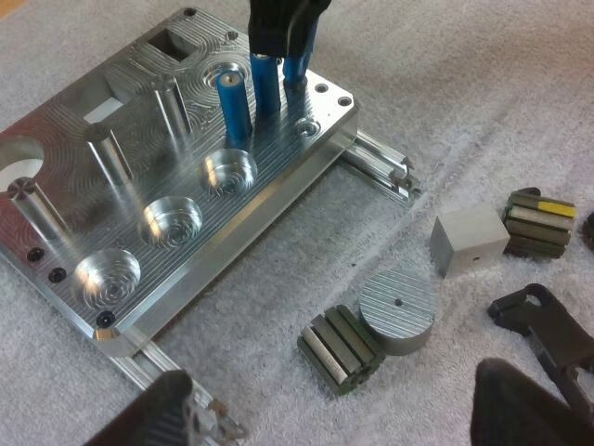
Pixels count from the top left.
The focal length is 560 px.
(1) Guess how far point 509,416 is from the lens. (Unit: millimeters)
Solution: 89 millimeters
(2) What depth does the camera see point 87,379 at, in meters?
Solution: 0.355 meters
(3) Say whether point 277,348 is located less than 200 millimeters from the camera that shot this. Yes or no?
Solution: no
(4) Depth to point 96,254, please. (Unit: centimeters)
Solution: 34.0 centimeters
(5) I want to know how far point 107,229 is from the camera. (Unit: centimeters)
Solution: 35.0 centimeters
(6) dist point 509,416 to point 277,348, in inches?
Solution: 11.1 inches
